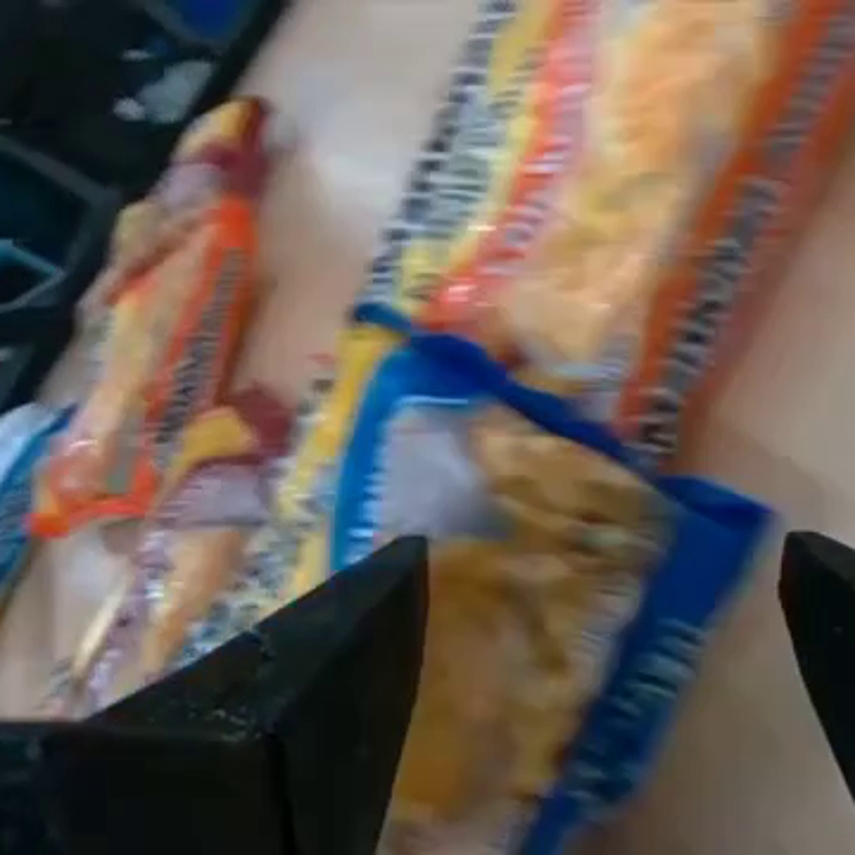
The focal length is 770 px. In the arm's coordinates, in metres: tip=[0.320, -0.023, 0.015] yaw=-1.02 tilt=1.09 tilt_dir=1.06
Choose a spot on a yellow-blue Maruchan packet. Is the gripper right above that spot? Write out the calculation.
Yellow-blue Maruchan packet: pixel (590, 554)
Going straight down, the gripper lands at: (602, 561)
Error right in the image: about 0.003 m
Error up in the image: about -0.002 m
Image right, in the arm's axes = (cos(yaw), sin(yaw)) = (cos(-1.02), sin(-1.02)) = (0.523, -0.852)
Image up, in the arm's axes = (-sin(yaw), cos(yaw)) = (0.852, 0.523)
Move = error right * image right + error up * image up = 0.003 * (0.523, -0.852) + (-0.002) * (0.852, 0.523) = (0.000, -0.004) m
Target = tip + move = (0.320, -0.023) + (0.000, -0.004) = (0.320, -0.027) m
Length of the move = sqrt(0.000^2 + (-0.004)^2) = 0.004 m
Lined up (within 0.02 m)? 0.004 < 0.02, so yes
